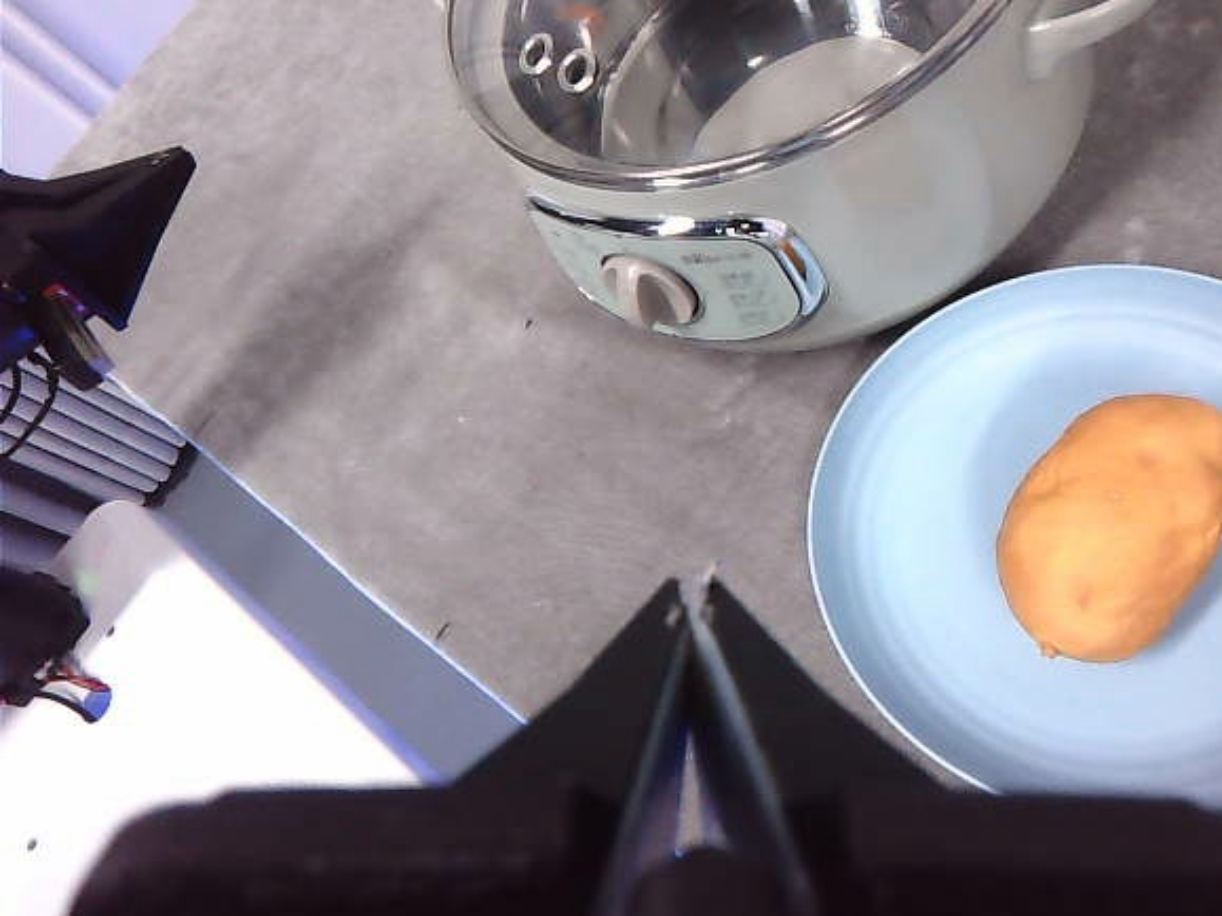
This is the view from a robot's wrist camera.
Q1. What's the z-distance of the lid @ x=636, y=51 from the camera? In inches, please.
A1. 18.0 inches

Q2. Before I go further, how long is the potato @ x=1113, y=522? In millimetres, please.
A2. 93 millimetres

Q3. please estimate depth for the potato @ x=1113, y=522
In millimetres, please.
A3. 292 millimetres

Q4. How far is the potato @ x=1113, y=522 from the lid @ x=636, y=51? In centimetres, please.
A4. 30.8 centimetres

